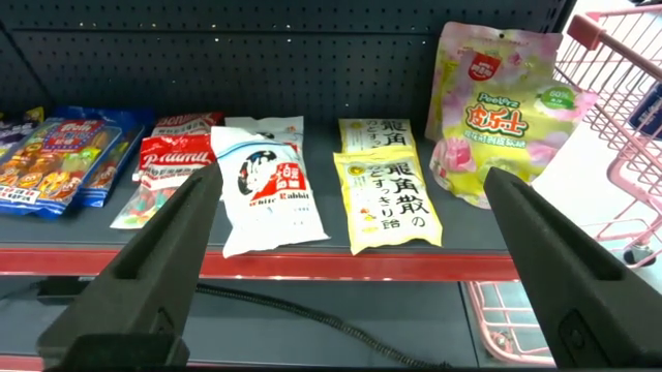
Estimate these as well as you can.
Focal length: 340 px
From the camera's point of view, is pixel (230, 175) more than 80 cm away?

No.

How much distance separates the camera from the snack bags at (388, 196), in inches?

The depth is 19.3 in.

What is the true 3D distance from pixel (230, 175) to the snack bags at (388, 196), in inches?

9.0 in

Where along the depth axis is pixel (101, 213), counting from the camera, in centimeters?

Approximately 49.5 cm.

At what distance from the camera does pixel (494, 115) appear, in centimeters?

Approximately 43.7 cm.

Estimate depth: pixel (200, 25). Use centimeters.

52.5 cm or so.

